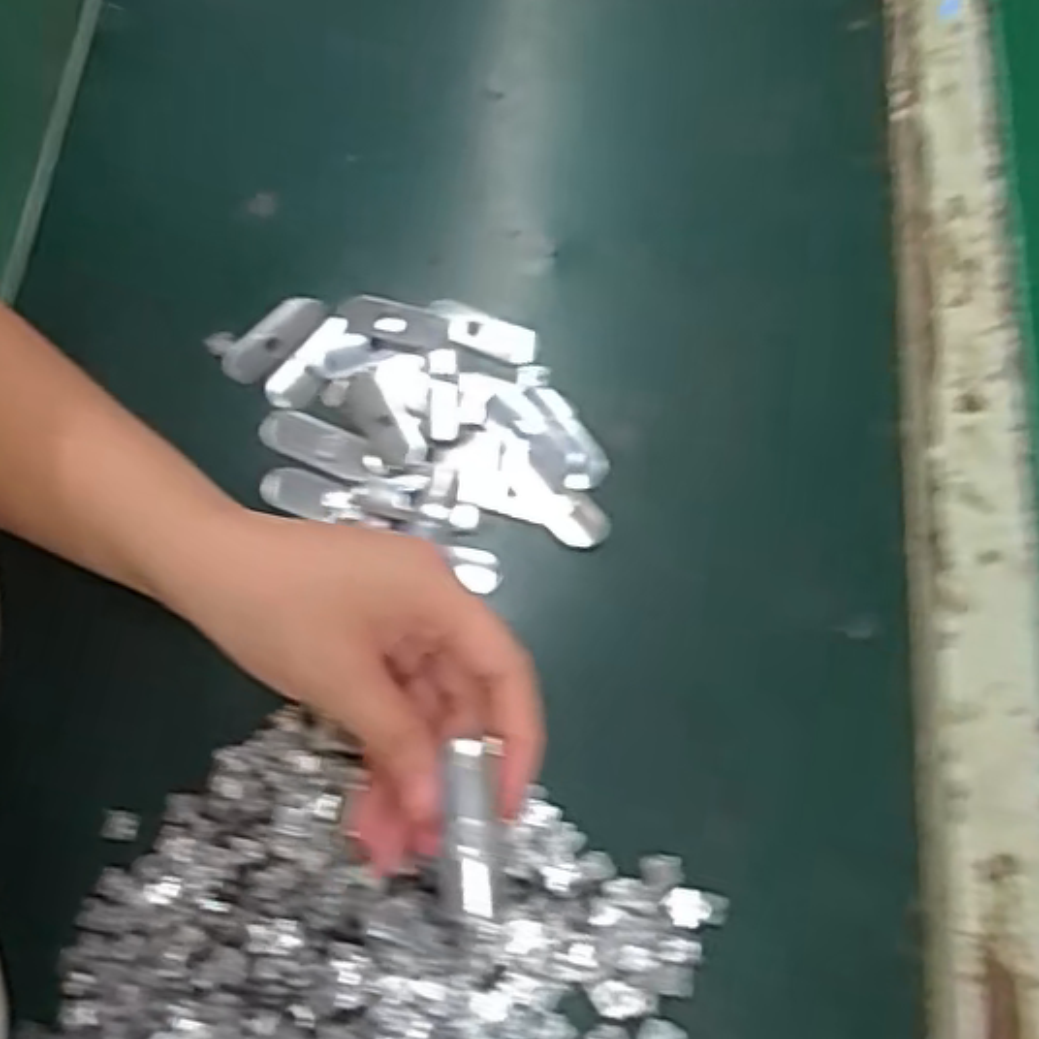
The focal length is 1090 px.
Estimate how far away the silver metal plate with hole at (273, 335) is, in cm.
48.0
